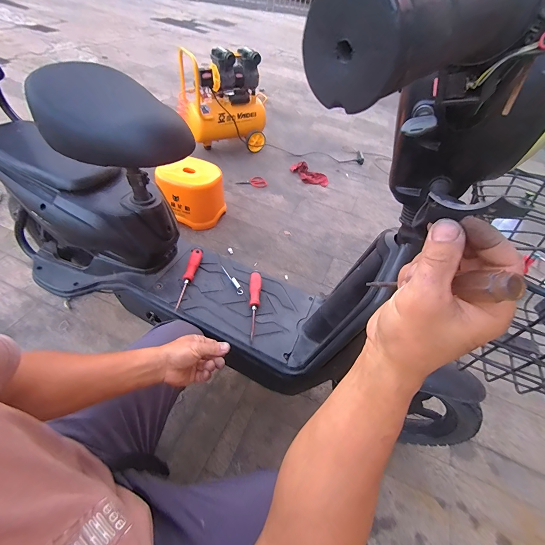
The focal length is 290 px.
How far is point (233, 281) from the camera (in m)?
0.80
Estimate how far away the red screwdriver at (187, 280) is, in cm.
77.6
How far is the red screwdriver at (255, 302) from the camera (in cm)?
75.2
